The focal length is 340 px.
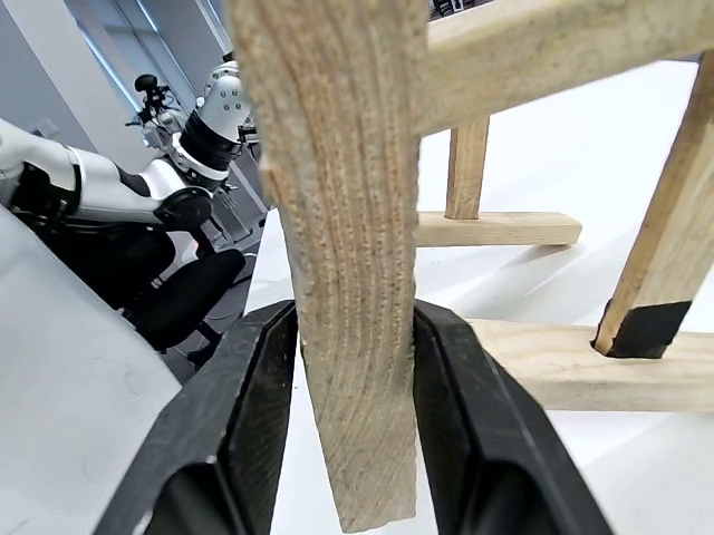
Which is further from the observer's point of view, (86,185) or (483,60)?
(86,185)

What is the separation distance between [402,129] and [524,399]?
5.4 centimetres

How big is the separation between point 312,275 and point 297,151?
0.03m

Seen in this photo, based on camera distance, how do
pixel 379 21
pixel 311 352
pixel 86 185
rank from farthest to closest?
pixel 86 185 → pixel 311 352 → pixel 379 21

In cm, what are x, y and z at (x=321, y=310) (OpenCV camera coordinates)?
(-0.7, 0.5, 7.6)

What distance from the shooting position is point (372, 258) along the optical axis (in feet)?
0.24

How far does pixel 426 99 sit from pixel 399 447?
0.09 metres

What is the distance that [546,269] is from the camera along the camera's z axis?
0.28 m

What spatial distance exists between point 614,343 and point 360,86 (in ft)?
0.35

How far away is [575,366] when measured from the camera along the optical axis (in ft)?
0.36

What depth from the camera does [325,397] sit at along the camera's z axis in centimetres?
9.0

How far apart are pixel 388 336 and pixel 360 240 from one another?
26mm

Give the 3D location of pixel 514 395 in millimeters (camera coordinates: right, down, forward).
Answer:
(29, 19, 60)

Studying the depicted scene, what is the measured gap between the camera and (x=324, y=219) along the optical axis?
68 millimetres

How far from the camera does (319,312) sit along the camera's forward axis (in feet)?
0.25

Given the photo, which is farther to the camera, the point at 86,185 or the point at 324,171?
the point at 86,185

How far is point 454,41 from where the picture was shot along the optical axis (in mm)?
60

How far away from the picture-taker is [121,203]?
13.82 inches

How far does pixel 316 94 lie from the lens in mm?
60

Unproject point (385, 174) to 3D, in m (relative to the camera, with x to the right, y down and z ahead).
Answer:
(0.006, -0.023, 0.067)

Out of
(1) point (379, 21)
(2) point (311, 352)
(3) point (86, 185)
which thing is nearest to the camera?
(1) point (379, 21)

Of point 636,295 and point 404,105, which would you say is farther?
point 636,295

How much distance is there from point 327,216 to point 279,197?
1.0 cm
